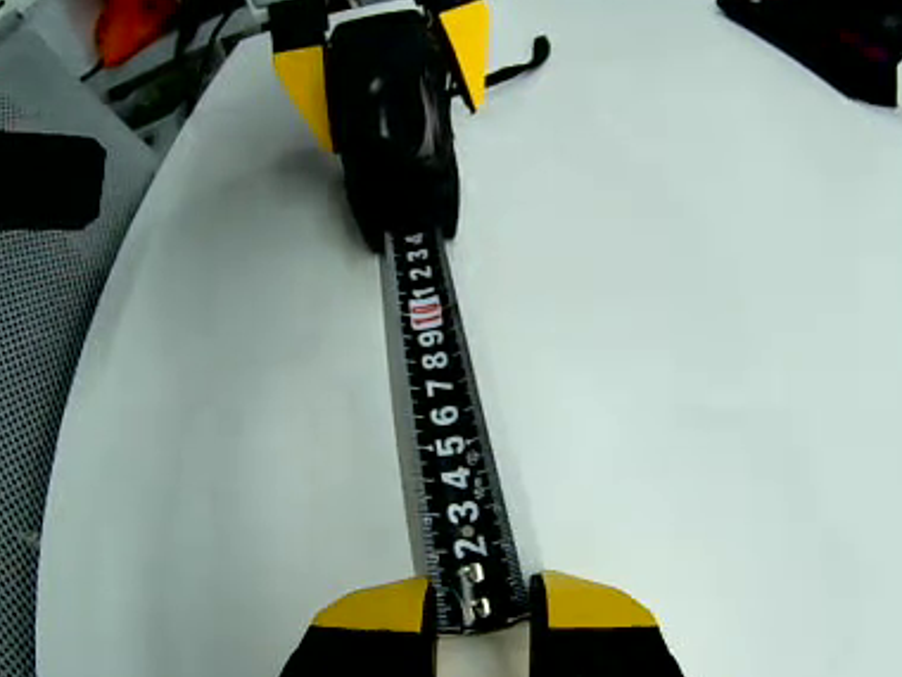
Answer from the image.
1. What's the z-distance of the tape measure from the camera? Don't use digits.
thirteen centimetres
